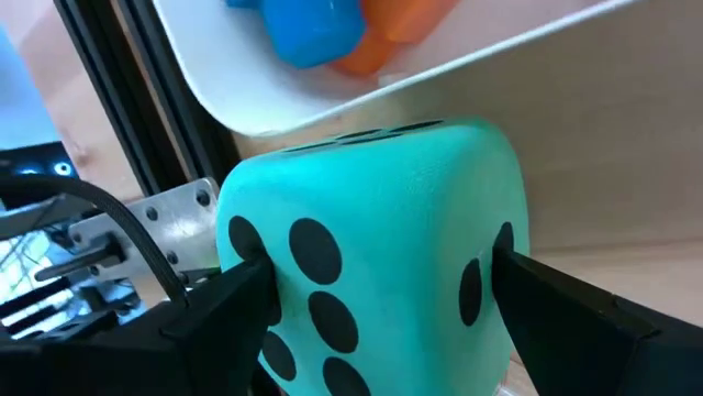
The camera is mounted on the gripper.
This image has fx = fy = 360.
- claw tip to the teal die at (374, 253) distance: 3.4 cm
